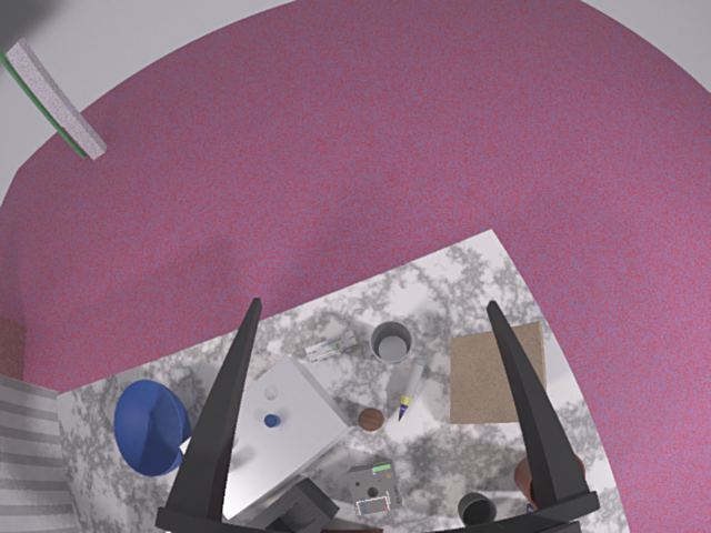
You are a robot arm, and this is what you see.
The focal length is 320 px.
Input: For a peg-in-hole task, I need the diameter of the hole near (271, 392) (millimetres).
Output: approximately 20 mm
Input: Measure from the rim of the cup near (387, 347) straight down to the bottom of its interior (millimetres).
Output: approximately 53 mm
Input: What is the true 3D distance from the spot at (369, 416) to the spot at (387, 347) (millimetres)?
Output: approximately 105 mm
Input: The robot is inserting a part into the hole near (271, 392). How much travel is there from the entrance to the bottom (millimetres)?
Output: approximately 5 mm
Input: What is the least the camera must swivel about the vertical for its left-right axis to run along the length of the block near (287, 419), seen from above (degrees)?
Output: approximately 42 degrees
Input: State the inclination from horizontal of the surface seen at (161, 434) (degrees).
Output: approximately 0 degrees
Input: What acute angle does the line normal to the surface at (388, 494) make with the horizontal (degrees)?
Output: approximately 90 degrees
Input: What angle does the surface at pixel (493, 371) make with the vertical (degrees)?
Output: approximately 53 degrees
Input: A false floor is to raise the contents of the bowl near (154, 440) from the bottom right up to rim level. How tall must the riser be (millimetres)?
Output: approximately 58 mm
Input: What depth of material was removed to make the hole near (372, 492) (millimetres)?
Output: approximately 7 mm
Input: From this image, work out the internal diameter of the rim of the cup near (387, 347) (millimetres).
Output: approximately 51 mm
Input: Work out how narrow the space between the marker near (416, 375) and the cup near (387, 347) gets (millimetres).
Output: approximately 9 mm
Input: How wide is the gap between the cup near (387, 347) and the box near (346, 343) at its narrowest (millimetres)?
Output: approximately 26 mm
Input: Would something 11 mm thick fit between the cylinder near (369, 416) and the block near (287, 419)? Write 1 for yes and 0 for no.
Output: 0
